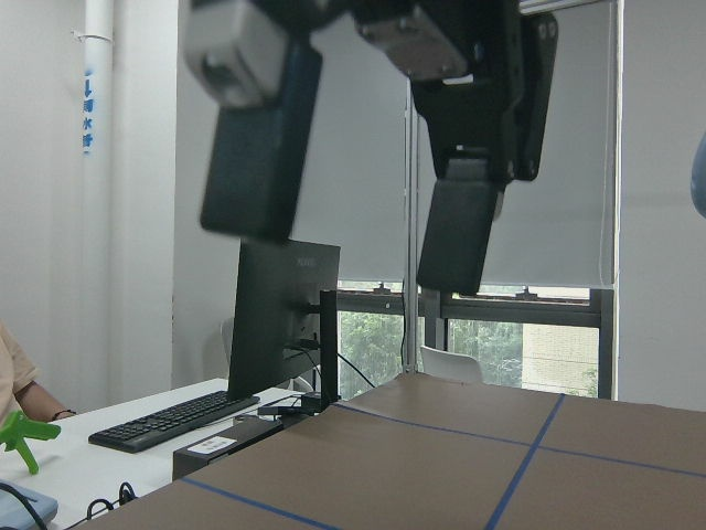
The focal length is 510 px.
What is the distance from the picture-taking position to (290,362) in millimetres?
1157

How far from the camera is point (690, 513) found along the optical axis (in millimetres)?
623

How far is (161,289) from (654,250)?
82.62 inches

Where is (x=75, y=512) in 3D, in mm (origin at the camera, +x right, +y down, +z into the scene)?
(-431, 381, 790)

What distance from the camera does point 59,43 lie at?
237.2 cm

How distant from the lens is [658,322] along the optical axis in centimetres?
213.0

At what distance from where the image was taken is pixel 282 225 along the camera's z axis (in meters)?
0.230

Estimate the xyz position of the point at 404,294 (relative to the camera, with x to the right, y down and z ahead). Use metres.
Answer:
(0.136, 0.072, 1.359)

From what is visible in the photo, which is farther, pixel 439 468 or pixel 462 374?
pixel 462 374

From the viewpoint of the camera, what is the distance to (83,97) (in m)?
2.405

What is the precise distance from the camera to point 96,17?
7.244ft

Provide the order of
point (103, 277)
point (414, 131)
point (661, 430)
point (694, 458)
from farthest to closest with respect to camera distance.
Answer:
point (103, 277) → point (414, 131) → point (661, 430) → point (694, 458)

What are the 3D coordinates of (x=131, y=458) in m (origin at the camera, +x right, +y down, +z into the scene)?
(-0.438, 0.379, 1.012)

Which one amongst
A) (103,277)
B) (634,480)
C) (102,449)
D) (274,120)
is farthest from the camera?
(103,277)

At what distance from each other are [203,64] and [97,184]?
2314 mm

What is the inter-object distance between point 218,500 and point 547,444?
0.537 m

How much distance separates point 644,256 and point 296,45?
7.581 ft

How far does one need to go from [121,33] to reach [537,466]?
2426 millimetres

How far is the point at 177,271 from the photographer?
2217 millimetres

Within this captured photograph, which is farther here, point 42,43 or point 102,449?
point 42,43

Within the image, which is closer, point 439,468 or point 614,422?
point 439,468

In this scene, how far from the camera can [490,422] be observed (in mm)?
965

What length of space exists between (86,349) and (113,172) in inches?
31.22
